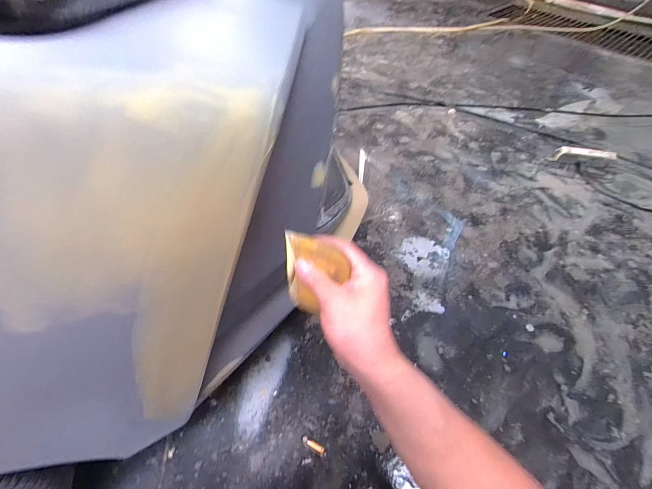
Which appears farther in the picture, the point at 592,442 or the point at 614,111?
the point at 614,111

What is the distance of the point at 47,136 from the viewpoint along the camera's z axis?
0.156 m

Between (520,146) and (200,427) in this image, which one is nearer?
(200,427)

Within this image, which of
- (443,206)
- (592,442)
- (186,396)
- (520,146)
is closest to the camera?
(186,396)

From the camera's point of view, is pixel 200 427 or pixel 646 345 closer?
pixel 200 427

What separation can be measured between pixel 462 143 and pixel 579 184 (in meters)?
0.387

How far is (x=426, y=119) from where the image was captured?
1.262 metres

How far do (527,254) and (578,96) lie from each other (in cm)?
91.5

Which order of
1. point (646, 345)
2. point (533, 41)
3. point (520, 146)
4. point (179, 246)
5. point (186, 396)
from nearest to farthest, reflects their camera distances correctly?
point (179, 246), point (186, 396), point (646, 345), point (520, 146), point (533, 41)

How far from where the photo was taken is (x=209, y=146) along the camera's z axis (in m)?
0.211

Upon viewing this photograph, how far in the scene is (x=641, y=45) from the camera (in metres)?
1.624

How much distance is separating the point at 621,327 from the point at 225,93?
36.88 inches

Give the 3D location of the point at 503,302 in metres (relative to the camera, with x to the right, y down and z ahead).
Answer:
(0.438, 0.144, 0.777)

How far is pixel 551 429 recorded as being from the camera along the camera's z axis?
623 mm

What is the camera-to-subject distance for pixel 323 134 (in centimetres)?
39.8

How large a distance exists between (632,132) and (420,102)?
74.2cm

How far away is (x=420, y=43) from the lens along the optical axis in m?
1.705

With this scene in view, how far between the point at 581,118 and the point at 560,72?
418 millimetres

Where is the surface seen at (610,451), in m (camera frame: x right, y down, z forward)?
(0.541, 0.393, 0.597)

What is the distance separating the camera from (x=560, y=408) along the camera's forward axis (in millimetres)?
645

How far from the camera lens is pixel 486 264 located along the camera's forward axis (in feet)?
2.763

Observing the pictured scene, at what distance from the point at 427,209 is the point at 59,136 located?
931 millimetres

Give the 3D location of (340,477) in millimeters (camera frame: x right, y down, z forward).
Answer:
(26, 429, 578)
